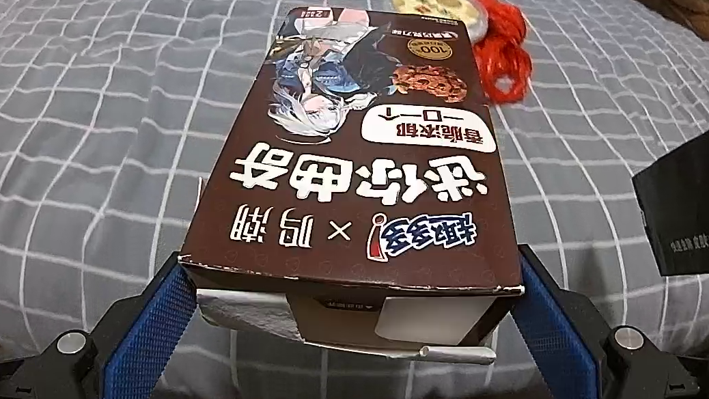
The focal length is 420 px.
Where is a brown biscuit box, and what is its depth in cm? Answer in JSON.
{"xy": [353, 217], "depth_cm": 10.8}
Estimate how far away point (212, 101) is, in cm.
30.1
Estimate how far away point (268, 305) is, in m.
0.102
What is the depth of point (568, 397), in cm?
6.6
